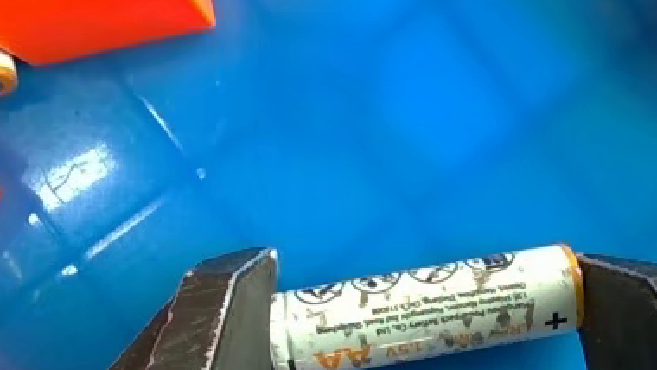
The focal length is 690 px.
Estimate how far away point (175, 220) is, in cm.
11.7
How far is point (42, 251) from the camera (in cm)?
11.7
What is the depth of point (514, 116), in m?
0.118
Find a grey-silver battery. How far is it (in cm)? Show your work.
Location: (426, 310)
Edge pixels: (418, 269), (433, 356)
Span in the image = sqrt((433 - 418)**2 + (356 - 269)**2) = 88 px
Actual span ~ 1.4 cm
Depth = focal length * actual span / span in the image = 690 * 1.4 / 88 = 11.0 cm
